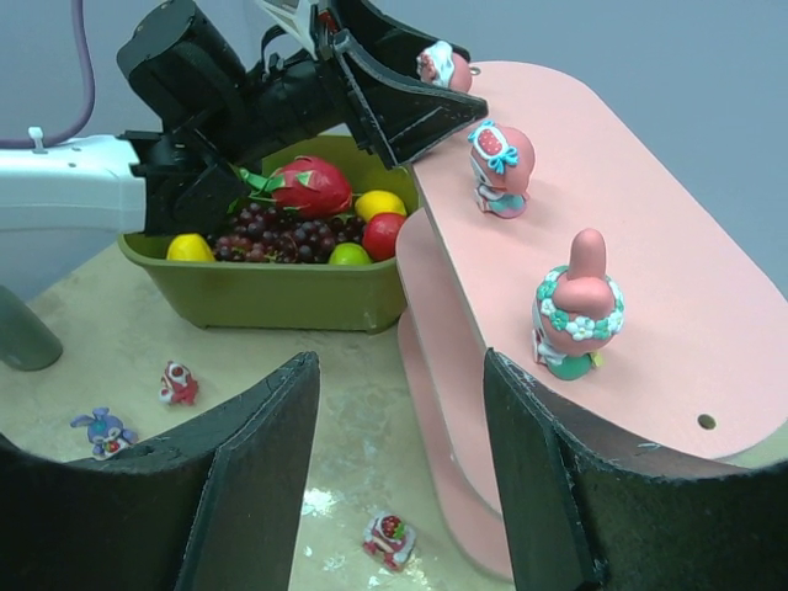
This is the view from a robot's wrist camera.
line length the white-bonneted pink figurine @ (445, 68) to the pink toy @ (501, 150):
10.5 centimeters.
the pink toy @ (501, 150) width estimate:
3.6 centimeters.
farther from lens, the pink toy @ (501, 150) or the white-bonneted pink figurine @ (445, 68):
The white-bonneted pink figurine.
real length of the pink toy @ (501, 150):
5.9 centimeters.
